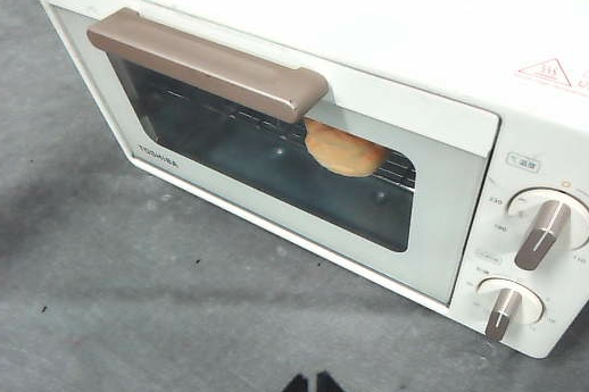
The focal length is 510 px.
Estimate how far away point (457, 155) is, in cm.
23.1
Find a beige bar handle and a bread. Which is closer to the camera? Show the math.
Beige bar handle: pixel (281, 92), depth ≈ 23.0 cm
Bread: pixel (347, 155), depth ≈ 28.3 cm
Depths: 23.0 < 28.3
Answer: beige bar handle
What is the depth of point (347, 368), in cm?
35.8
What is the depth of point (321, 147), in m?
0.292
